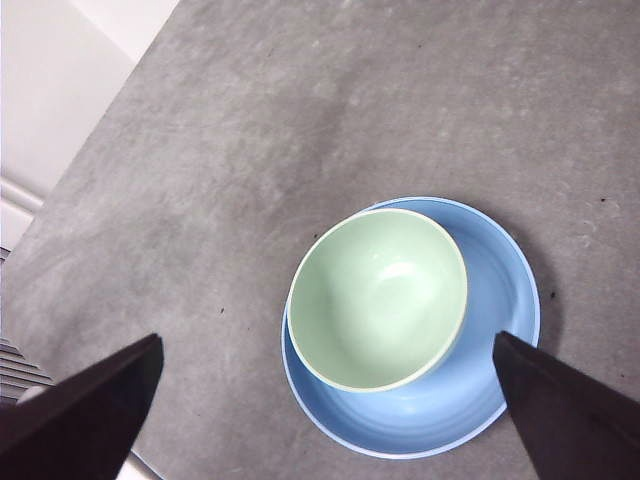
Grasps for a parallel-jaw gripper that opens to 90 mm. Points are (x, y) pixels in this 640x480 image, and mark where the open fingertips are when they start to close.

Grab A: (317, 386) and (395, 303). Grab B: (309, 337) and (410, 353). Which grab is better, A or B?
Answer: A

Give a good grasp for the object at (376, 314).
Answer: [[319, 388], [392, 305]]

